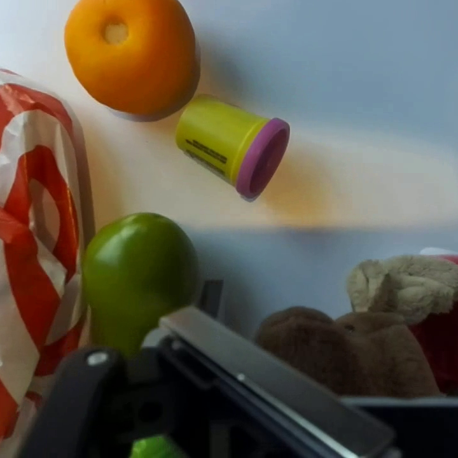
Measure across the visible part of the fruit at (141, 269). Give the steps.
Actual size ≈ 7.3 cm
Edge pixels: (91, 315), (184, 232)
Size in pixels = √((184 - 91)² + (315 - 232)²) = 125 px
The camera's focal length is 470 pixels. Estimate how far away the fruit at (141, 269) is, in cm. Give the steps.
Depth = focal length · actual size / size in pixels = 470 · 7.3 / 125 = 27.4 cm
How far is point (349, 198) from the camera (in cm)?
29.9
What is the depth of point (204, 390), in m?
0.096
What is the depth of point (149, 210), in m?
0.309
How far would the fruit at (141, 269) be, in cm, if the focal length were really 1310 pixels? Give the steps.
Depth = focal length · actual size / size in pixels = 1310 · 7.3 / 125 = 76.5 cm
